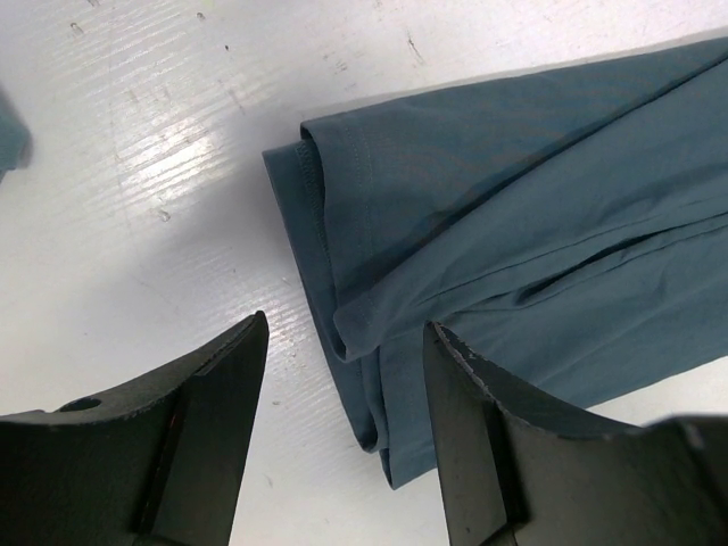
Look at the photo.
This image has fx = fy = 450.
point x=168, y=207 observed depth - 20.6 centimetres
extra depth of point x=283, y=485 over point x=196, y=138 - 6.3 centimetres
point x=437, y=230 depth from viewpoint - 23.0 centimetres
